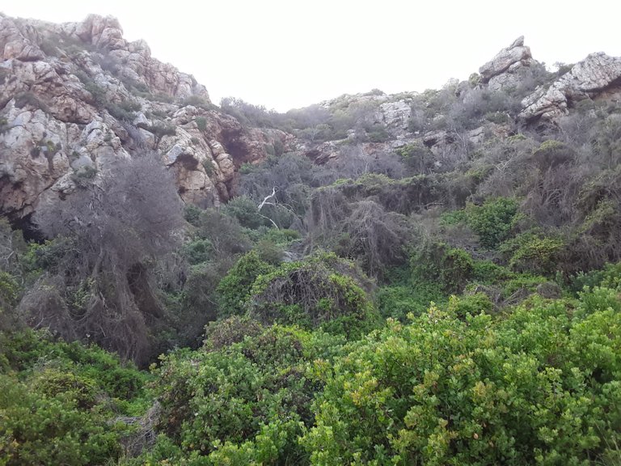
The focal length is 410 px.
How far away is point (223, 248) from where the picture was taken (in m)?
15.8

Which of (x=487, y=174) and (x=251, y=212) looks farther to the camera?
(x=251, y=212)

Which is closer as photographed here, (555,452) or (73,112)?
(555,452)

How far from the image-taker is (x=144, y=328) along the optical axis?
1010 cm

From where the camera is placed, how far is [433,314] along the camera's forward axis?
402 centimetres

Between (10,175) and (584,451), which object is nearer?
(584,451)

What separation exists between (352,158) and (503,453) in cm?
2350

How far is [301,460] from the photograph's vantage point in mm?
3594

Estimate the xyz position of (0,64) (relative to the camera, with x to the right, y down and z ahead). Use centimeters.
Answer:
(-1468, -798, 1927)

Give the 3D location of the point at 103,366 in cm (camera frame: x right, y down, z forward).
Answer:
(-397, 254, 779)

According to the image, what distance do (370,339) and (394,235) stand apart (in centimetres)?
954

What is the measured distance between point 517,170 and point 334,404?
1419 centimetres

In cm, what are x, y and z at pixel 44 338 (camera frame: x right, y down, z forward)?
(-512, 203, 782)

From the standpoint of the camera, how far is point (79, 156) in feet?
59.7

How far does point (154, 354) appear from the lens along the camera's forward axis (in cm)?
1006

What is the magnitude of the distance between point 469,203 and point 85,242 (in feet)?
40.5

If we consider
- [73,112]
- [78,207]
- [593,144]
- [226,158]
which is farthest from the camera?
[226,158]

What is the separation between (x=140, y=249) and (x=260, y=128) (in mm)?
22855

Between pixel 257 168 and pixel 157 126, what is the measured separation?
264 inches

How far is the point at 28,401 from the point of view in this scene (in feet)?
13.6

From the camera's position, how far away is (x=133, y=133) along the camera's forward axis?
72.4ft

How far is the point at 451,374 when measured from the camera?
2992 millimetres

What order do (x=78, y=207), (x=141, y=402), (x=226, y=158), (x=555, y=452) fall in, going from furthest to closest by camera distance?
1. (x=226, y=158)
2. (x=78, y=207)
3. (x=141, y=402)
4. (x=555, y=452)
